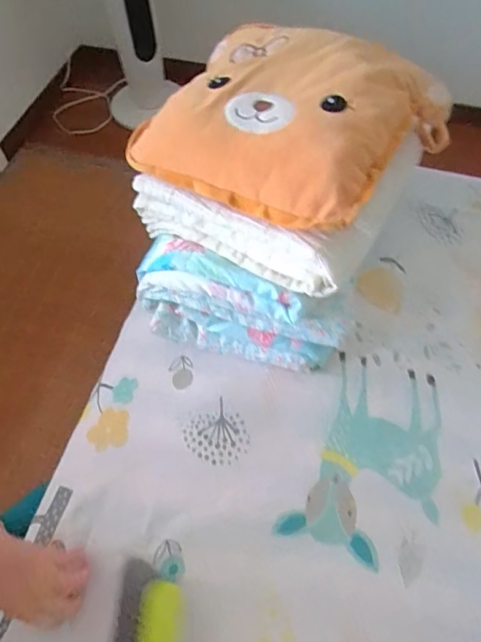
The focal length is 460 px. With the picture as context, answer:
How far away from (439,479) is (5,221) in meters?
1.440

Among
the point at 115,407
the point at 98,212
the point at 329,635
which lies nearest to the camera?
the point at 329,635

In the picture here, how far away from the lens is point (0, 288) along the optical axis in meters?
1.371

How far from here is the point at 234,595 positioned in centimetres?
57.2

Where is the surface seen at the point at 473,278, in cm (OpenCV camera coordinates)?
(39.8, -7.2, 77.8)

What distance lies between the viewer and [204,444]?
65.6 centimetres

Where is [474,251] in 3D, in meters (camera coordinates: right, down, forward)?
(0.413, -0.122, 0.803)

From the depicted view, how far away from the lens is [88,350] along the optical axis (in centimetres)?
122.0

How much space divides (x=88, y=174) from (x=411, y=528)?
144.7 centimetres

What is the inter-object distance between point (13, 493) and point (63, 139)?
1308 millimetres

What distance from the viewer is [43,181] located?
1.553 metres

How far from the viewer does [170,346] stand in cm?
70.1

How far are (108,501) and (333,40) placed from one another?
0.703 m

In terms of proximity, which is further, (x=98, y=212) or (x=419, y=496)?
(x=98, y=212)

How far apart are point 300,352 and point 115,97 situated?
60.43 inches

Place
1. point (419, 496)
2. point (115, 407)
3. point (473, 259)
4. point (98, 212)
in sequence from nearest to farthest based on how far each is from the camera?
1. point (419, 496)
2. point (115, 407)
3. point (473, 259)
4. point (98, 212)

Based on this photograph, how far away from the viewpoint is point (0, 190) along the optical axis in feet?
4.982

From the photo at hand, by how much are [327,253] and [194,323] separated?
0.746 ft

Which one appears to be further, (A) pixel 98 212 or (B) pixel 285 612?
(A) pixel 98 212

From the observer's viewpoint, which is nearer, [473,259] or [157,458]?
[157,458]

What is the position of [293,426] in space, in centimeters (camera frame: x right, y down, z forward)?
(7.7, 15.4, 66.1)

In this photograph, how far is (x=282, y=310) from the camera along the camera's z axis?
0.616 meters

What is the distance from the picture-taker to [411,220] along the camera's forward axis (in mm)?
801
